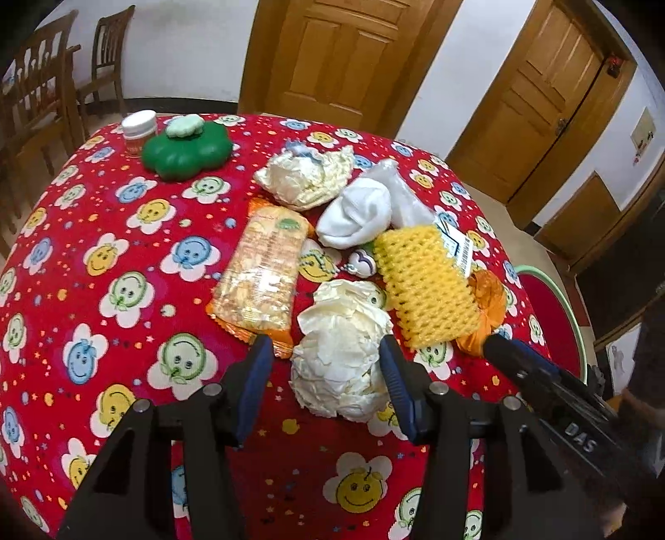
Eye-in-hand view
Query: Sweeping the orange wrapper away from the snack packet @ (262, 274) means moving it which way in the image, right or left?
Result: right
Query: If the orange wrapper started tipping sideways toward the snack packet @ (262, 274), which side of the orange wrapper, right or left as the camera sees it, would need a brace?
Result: left
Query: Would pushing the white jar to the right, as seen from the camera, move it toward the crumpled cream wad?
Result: yes
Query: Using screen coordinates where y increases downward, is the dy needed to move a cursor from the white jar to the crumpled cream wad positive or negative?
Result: positive
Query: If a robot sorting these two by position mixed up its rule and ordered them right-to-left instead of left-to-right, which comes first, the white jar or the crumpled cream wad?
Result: the crumpled cream wad
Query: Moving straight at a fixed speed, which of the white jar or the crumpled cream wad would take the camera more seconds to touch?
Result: the white jar
